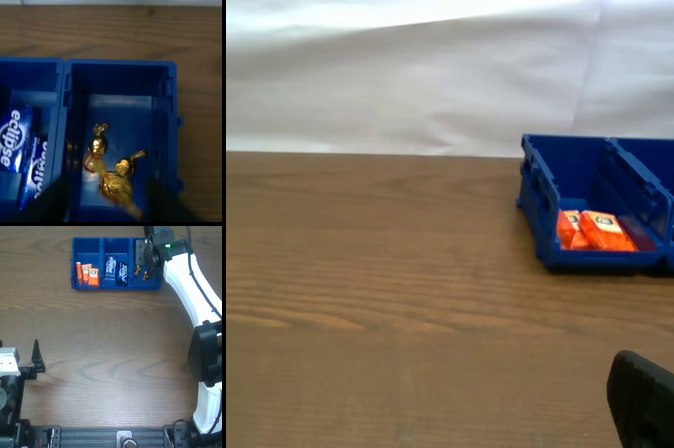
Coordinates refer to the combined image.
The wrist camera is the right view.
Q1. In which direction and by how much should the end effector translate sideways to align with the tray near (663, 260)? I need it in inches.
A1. 8.4 inches right.

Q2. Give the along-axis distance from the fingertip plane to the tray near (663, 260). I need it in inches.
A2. 9.8 inches.

